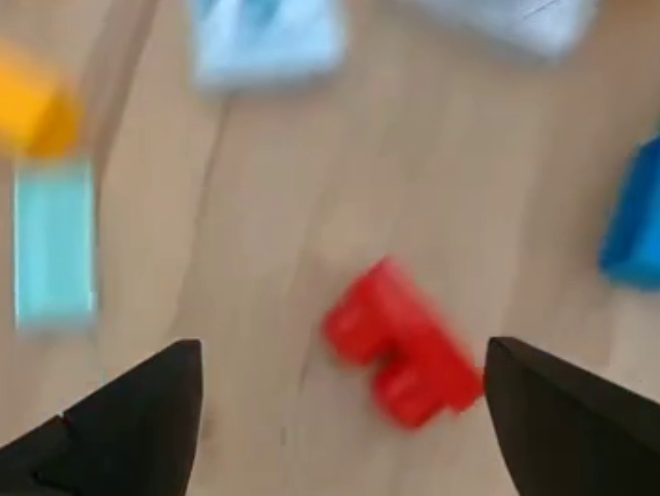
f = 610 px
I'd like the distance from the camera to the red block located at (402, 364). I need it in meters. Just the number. 0.236
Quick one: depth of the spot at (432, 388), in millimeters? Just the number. 231
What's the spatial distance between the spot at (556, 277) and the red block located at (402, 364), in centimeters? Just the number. 8.4
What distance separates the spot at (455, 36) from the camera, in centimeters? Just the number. 29.3
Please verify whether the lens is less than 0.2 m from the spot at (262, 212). no
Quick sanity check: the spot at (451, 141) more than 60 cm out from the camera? no
